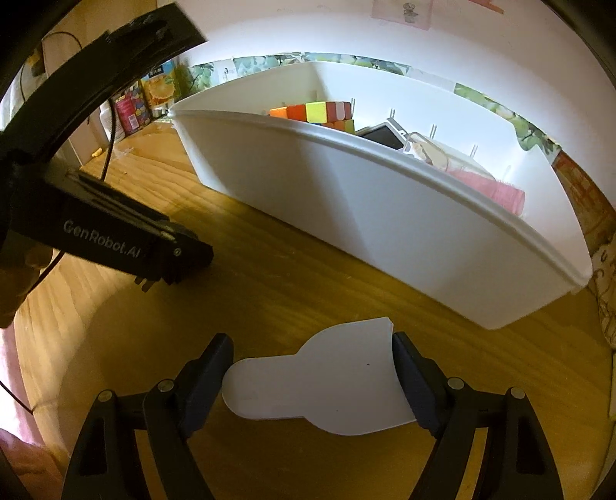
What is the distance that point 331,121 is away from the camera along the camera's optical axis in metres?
0.160

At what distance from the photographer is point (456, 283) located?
0.375ft

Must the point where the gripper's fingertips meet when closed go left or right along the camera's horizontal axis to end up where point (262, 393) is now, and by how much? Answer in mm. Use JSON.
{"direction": "left", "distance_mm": 22}

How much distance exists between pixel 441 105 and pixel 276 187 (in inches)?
9.59

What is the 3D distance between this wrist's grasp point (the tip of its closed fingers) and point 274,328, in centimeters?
2.3

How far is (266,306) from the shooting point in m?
0.141

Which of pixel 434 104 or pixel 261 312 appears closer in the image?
pixel 261 312

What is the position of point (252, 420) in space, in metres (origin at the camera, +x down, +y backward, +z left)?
(0.079, -0.105, 0.031)

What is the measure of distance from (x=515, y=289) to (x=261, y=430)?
0.492 ft

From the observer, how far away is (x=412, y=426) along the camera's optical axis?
0.102 meters

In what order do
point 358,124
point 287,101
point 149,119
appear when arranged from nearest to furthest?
point 287,101 < point 358,124 < point 149,119

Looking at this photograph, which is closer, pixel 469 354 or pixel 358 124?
pixel 469 354

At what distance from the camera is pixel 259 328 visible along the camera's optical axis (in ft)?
0.440

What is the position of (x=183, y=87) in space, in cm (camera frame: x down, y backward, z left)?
(-43.8, -37.3, 30.4)

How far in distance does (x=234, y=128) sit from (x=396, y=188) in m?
0.097

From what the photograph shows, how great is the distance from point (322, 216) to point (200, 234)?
101 millimetres

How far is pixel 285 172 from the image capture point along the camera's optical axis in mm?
127

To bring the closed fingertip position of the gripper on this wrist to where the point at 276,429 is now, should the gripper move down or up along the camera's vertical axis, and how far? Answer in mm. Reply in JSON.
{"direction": "down", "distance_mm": 46}

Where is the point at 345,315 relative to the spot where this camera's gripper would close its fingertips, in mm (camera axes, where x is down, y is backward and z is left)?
(-10, -10, -19)

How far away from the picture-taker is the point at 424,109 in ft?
0.733

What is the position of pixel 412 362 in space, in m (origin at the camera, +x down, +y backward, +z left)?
(0.036, -0.083, -0.040)

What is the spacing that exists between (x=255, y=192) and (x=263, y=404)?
0.452ft

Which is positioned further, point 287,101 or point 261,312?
point 287,101

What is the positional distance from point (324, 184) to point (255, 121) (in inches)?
1.99

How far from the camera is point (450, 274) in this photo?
112 mm

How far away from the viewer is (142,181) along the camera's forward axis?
0.225m

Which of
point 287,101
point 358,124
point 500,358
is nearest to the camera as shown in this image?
point 500,358
